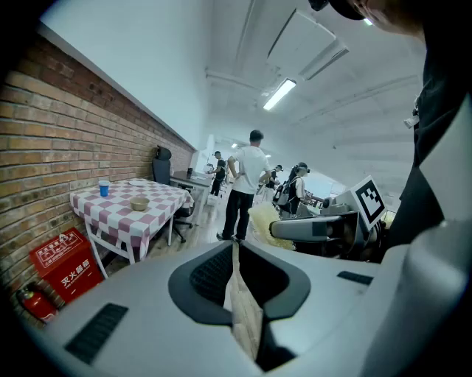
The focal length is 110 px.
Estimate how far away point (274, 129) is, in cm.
370.8
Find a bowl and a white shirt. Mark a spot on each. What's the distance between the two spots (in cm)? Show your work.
Bowl: pixel (138, 203), depth ~ 49.8 cm
White shirt: pixel (253, 160), depth ~ 156.4 cm
Difference across the image ~ 91.6 cm
Depth difference = 156.4 - 49.8 = 106.6 cm
Distance = sqrt(difference across the image**2 + depth difference**2) = sqrt(91.6**2 + 106.6**2) = 140.5 cm
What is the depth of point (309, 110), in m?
2.524
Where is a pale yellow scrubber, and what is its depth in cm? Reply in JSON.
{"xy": [262, 213], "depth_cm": 16.9}
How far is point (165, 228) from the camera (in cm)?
153.6
